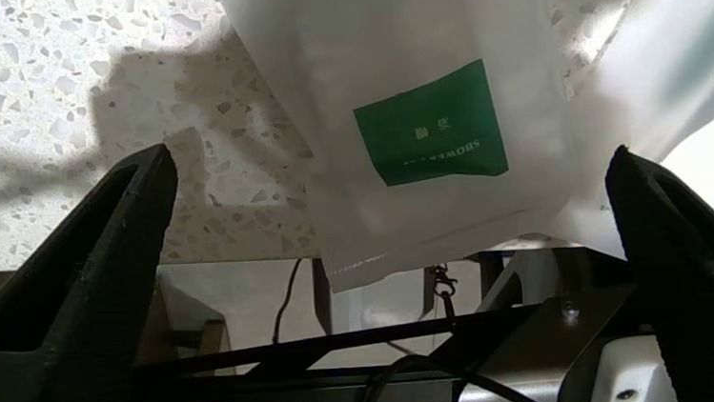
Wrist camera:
**Question:** For point (34, 108) and point (132, 194), which is farther from the camera?
a. point (34, 108) b. point (132, 194)
**Answer:** a

**Question:** For point (601, 105) and point (629, 208), which is farther from the camera?
a. point (601, 105) b. point (629, 208)
**Answer:** a

**Question:** For point (693, 204) and point (259, 74), which is farther from the camera?
a. point (693, 204) b. point (259, 74)
**Answer:** b

**Question:** distance camera point (580, 87)
a. 10.1 centimeters b. 6.5 centimeters c. 15.8 centimeters d. 4.1 centimeters
**Answer:** c

**Question:** Checking: how far is point (601, 105) from point (259, 74)?
a. 4.4 centimeters b. 8.8 centimeters
**Answer:** b

